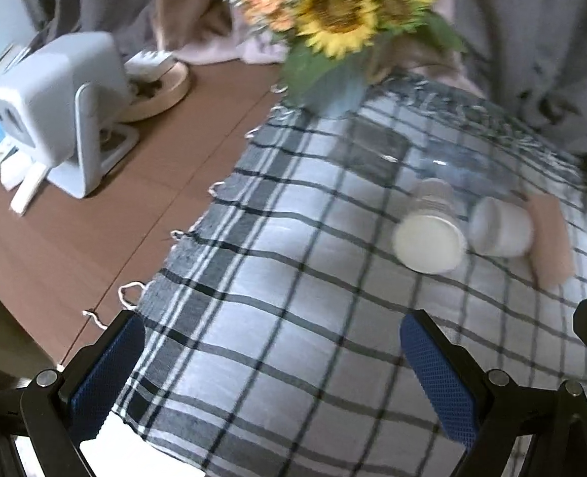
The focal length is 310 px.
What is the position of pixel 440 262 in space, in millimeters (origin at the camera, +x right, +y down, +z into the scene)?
(150, 25, 293)

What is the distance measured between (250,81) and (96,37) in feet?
1.00

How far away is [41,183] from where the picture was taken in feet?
1.18

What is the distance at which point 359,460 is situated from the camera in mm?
214

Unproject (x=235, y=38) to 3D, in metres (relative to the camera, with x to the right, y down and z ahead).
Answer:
(-0.110, -0.400, 0.525)

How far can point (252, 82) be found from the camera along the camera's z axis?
1.686 feet

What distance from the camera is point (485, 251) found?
0.31 m

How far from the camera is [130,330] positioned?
0.09 m

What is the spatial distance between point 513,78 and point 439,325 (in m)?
0.43

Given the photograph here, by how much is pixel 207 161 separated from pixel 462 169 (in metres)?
0.36

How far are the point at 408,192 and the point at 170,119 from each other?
37.7 cm

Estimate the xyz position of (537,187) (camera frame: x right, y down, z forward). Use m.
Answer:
(0.424, -0.081, 0.412)

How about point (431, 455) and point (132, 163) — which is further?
point (132, 163)

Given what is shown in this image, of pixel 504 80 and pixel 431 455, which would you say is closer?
pixel 431 455

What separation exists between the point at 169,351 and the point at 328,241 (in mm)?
196

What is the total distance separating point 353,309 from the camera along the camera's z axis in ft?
0.96

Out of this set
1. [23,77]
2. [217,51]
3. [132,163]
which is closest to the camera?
[23,77]

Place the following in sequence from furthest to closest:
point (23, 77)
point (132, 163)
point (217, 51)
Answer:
point (217, 51) → point (132, 163) → point (23, 77)

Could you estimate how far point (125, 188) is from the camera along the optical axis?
14.34 inches

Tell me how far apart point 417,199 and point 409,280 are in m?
0.08

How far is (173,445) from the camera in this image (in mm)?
210

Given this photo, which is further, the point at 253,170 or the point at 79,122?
the point at 253,170

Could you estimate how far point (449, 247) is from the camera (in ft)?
0.91
